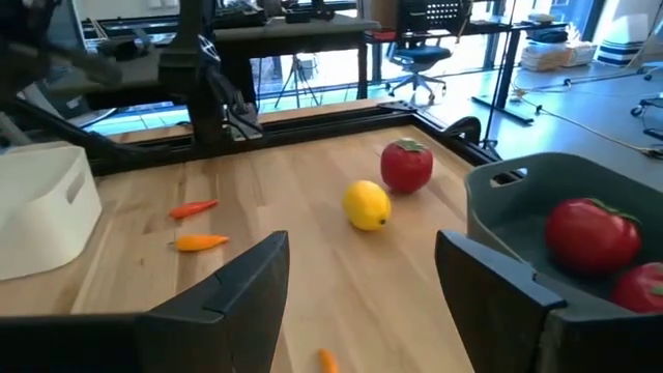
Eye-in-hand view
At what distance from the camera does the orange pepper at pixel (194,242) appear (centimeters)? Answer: It's 35.5 centimeters away.
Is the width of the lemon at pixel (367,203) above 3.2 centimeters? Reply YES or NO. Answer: YES.
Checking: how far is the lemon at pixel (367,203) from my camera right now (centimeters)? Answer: It's about 35.9 centimeters away.
